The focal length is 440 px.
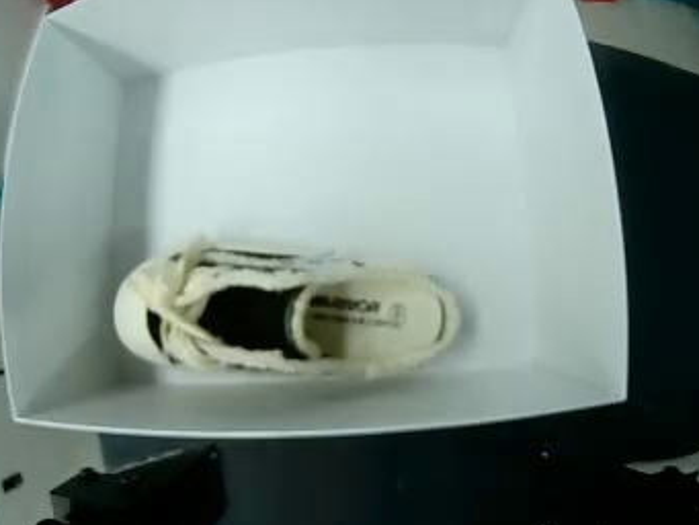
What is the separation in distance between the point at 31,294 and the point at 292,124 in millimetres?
248

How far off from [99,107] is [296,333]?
0.918 ft

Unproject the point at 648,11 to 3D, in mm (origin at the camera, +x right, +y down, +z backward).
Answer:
(1089, -989, -1137)

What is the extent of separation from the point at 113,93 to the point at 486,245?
37.1 cm

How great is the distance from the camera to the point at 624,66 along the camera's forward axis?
35.0 centimetres

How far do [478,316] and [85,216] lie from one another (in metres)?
0.34

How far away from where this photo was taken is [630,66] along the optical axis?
0.35 metres

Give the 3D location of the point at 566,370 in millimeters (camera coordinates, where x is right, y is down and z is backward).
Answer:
(151, 73, -268)

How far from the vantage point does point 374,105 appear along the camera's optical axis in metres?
0.35

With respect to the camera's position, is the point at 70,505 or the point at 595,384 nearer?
the point at 70,505

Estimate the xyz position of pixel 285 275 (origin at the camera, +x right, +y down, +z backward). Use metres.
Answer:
(-0.037, 0.008, -0.255)

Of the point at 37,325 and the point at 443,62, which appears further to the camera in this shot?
the point at 443,62

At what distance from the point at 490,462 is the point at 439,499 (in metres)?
0.06

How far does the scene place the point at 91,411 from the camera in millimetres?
244

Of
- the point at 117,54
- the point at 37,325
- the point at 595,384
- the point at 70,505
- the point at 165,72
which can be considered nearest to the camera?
the point at 70,505

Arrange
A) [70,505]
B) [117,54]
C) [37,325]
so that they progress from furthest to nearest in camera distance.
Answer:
1. [117,54]
2. [37,325]
3. [70,505]

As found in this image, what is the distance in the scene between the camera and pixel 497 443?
32.6cm

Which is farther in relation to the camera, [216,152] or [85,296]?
[216,152]

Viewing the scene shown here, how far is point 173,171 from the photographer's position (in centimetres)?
35.9

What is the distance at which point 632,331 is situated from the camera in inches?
12.92

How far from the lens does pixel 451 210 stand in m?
0.34

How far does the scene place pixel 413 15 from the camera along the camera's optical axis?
0.31 meters

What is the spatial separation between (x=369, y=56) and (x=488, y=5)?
0.381 ft
